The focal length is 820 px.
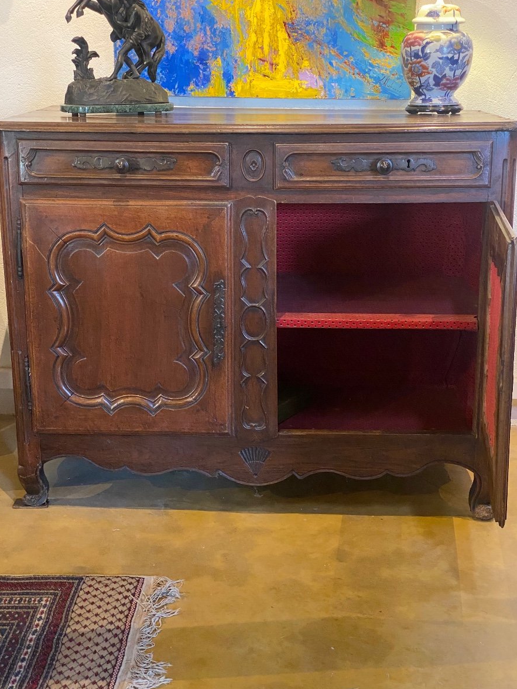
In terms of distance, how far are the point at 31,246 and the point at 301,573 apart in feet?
3.34

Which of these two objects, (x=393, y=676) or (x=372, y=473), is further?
(x=372, y=473)

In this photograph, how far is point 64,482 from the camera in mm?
2362

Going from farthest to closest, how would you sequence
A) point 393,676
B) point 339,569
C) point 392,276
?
point 392,276 > point 339,569 > point 393,676

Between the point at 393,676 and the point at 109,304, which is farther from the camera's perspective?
the point at 109,304

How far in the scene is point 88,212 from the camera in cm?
198

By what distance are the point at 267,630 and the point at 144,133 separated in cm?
115

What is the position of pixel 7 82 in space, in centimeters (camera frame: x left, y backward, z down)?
(80, -260, -84)

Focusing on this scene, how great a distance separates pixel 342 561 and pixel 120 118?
1225 mm

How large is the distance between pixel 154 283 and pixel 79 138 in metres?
0.38

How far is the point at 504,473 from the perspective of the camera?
5.41ft

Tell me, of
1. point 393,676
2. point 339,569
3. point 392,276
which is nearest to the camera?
point 393,676

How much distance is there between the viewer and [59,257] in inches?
79.0

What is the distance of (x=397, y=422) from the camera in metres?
2.20

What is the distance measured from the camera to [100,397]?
209cm

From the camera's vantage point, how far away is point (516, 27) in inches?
98.5

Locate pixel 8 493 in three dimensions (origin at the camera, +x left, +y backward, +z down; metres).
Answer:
(0.70, -2.29, 0.42)

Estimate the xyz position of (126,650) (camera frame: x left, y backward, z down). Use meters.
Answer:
(0.26, -1.60, 0.60)

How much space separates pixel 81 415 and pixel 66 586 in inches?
18.1

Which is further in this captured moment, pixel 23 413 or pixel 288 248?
pixel 288 248

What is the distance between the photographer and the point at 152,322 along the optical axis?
2035 millimetres

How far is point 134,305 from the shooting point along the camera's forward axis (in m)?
2.03

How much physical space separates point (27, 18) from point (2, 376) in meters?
1.18
